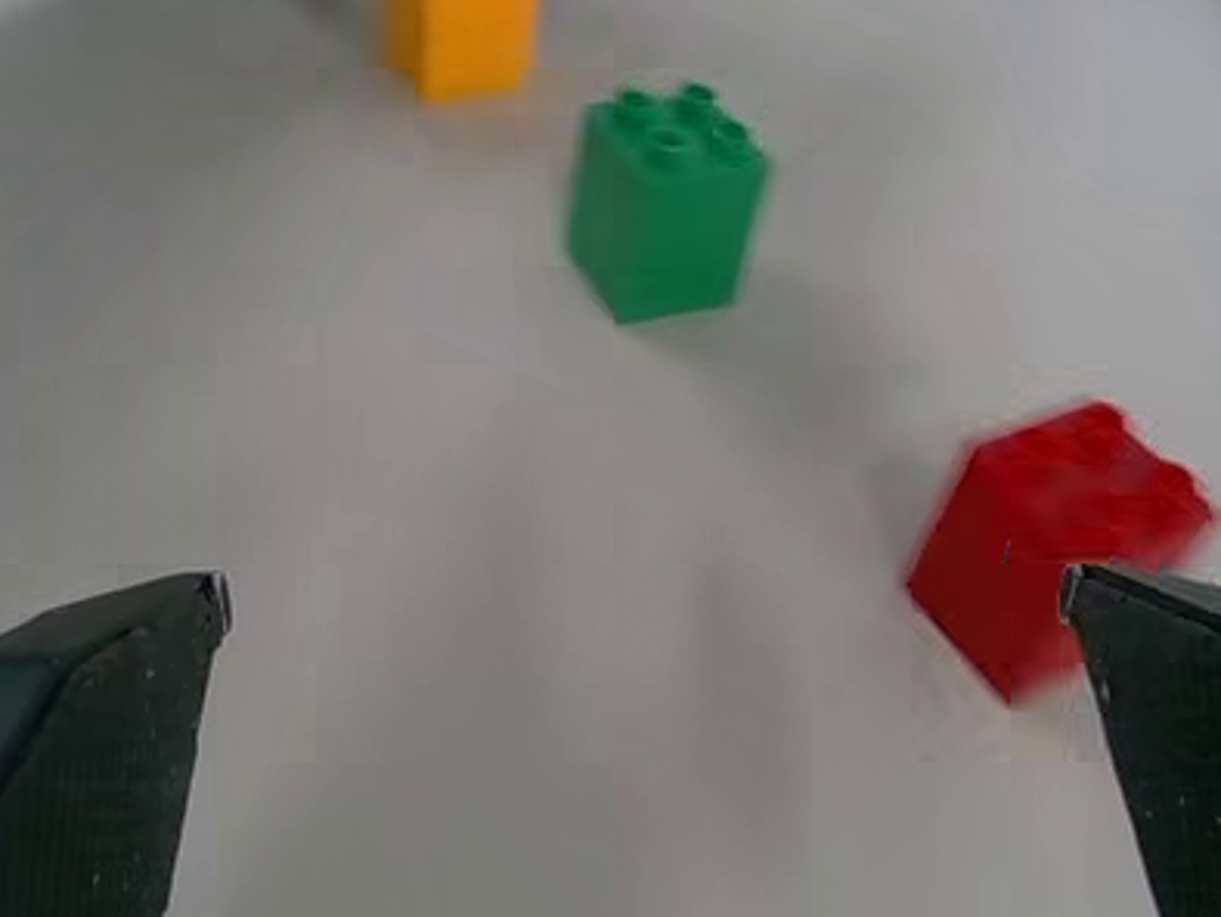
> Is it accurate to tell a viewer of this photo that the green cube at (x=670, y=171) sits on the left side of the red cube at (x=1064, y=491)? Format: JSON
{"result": "yes"}
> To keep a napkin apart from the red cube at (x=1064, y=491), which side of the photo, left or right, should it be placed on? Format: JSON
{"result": "left"}
